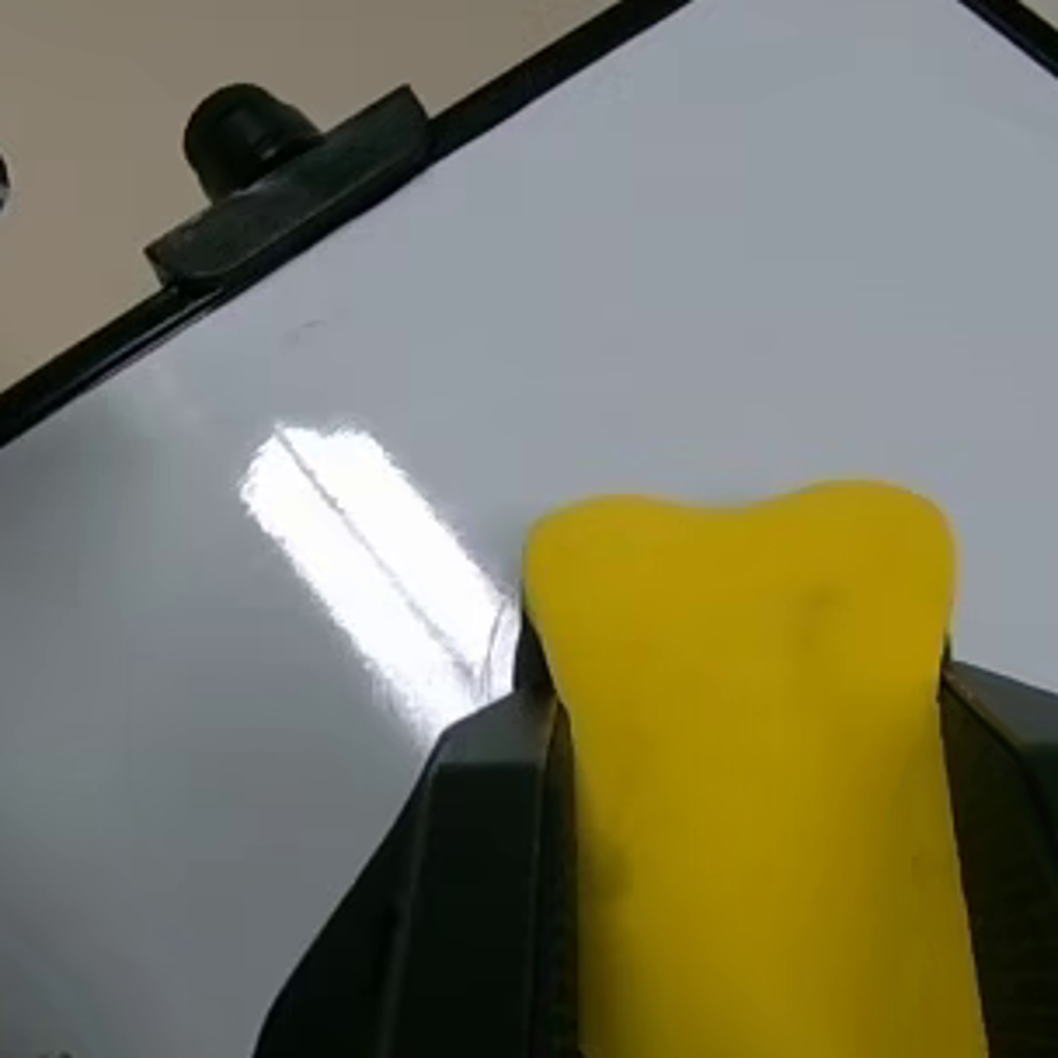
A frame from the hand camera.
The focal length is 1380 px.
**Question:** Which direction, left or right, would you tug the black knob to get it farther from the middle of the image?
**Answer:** Left

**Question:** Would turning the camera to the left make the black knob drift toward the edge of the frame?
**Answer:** No

